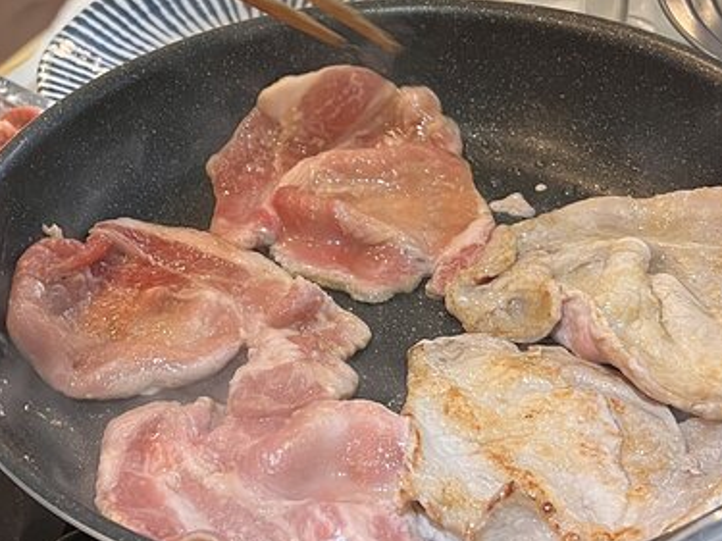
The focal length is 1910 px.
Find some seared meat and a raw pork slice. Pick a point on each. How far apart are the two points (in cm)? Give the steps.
Seared meat: pixel (557, 455), depth ≈ 56.4 cm
Raw pork slice: pixel (164, 312), depth ≈ 64.1 cm
Difference in the image plane ≈ 12.3 cm
Depth difference = 64.1 − 56.4 = 7.7 cm
Distance = √(difference in the image plane² + depth difference²) = √(12.3² + 7.7²) = 14.5 cm
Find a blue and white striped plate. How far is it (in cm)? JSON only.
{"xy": [214, 8], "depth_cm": 79.5}
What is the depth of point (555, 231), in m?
0.645
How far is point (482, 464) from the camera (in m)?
0.564
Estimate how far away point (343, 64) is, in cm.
70.2
